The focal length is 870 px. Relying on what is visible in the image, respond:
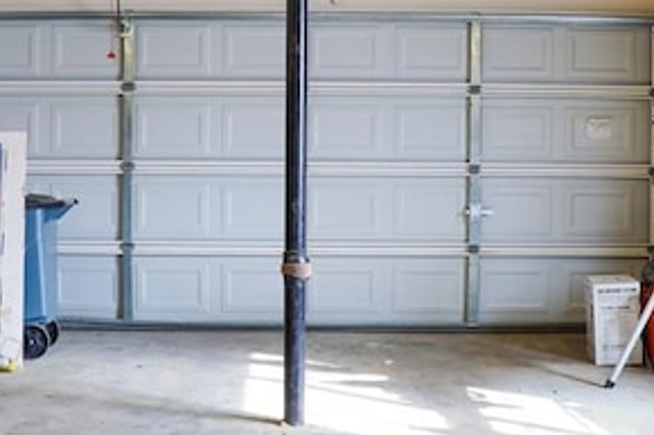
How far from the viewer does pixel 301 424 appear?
4.22m

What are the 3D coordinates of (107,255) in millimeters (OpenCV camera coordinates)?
(-1638, 280, 6406)

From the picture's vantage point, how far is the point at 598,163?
6.50m

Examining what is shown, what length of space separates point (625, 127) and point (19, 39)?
455 centimetres

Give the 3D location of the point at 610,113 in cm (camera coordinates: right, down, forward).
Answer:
(209, -78, 648)

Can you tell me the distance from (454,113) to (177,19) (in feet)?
7.09

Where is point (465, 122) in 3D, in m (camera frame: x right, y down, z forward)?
(1.02, -0.71, 6.42)

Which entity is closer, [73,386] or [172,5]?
[73,386]

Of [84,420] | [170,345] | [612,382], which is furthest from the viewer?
[170,345]

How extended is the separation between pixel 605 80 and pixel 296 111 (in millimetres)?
3195

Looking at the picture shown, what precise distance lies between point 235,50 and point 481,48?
1.81m

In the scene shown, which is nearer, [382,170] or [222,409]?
[222,409]

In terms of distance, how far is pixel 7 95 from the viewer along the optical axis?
6302mm

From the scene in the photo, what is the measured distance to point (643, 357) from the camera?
5609 mm

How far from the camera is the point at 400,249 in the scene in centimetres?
647

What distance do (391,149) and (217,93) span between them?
4.43ft

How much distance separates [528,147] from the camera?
255 inches

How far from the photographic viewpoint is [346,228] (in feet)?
21.2

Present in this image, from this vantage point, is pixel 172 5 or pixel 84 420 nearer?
pixel 84 420

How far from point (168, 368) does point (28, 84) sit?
2487 mm

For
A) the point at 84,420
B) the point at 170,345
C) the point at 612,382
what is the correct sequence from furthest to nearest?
the point at 170,345, the point at 612,382, the point at 84,420

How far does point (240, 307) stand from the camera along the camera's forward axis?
644cm

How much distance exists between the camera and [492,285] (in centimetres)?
653
